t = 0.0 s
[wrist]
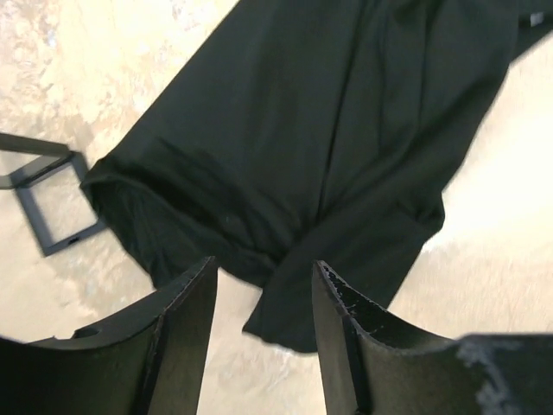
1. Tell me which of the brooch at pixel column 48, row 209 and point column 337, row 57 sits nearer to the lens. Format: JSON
{"result": "point column 337, row 57"}
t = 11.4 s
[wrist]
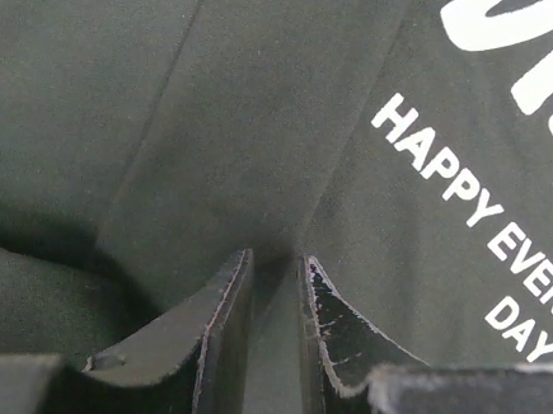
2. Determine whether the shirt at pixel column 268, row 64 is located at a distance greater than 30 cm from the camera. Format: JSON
{"result": false}
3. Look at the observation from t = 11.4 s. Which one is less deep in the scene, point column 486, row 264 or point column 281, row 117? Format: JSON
{"result": "point column 281, row 117"}
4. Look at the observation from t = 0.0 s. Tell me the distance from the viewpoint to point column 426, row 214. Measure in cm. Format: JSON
{"result_cm": 22.7}
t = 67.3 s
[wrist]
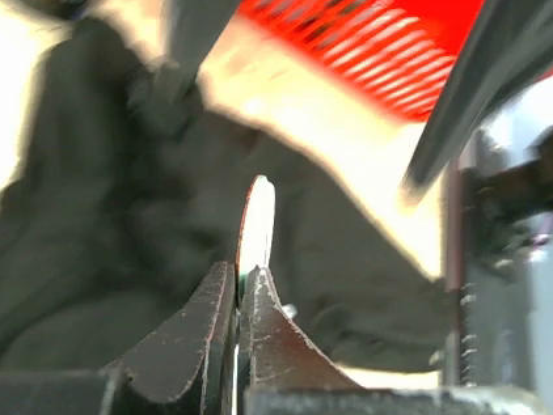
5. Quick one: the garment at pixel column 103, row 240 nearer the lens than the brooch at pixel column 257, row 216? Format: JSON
{"result": false}
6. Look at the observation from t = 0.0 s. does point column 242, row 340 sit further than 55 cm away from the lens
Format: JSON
{"result": false}
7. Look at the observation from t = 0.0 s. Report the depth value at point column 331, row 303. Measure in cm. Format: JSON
{"result_cm": 9.4}
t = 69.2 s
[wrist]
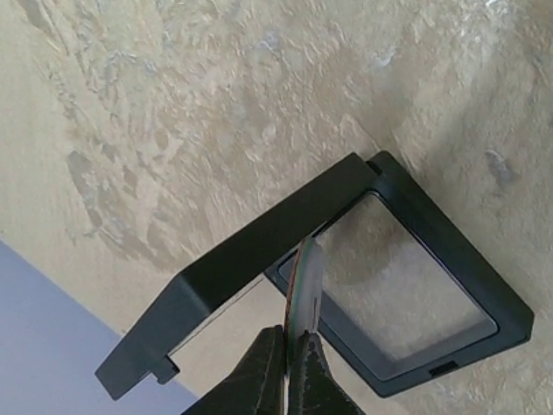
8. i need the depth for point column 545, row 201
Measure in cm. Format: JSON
{"result_cm": 13.4}
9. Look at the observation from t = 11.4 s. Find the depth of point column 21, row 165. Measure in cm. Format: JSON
{"result_cm": 13.8}
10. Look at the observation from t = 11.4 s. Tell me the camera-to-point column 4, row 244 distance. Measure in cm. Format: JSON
{"result_cm": 14.2}
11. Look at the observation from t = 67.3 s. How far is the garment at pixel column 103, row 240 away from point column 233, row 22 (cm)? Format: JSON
{"result_cm": 26.0}
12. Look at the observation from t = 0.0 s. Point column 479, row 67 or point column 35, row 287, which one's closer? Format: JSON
{"result": "point column 479, row 67"}
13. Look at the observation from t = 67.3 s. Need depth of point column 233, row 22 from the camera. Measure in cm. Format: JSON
{"result_cm": 47.0}
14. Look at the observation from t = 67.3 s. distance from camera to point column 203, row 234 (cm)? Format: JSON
{"result_cm": 28.8}
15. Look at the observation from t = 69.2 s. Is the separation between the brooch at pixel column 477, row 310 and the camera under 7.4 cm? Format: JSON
{"result": false}
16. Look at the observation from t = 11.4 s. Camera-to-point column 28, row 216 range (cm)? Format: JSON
{"result_cm": 14.1}
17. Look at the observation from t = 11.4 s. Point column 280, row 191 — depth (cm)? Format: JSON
{"result_cm": 14.8}
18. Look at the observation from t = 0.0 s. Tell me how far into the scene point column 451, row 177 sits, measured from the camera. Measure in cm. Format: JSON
{"result_cm": 22.1}
